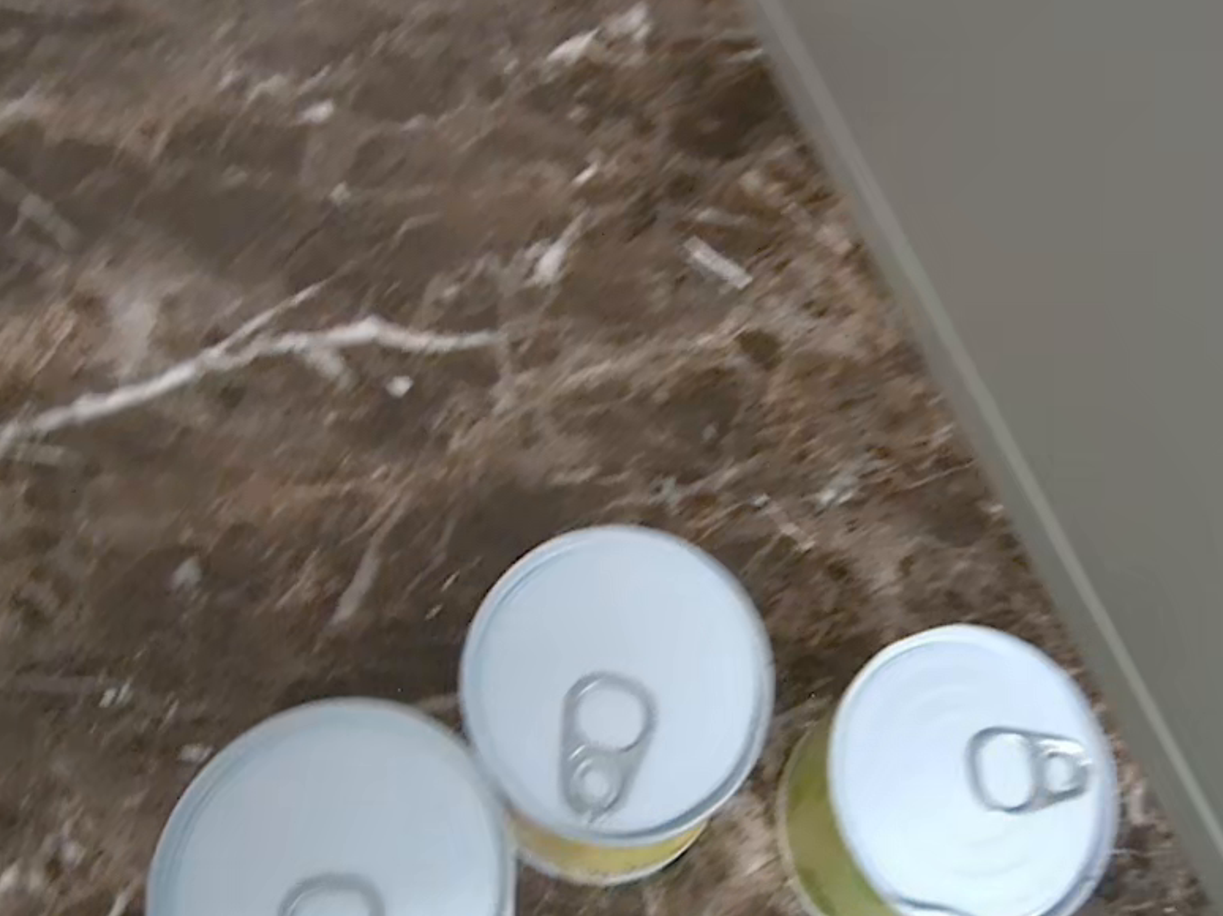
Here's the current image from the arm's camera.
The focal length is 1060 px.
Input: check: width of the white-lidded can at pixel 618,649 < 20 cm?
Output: yes
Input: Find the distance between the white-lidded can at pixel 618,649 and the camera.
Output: 26.2 cm
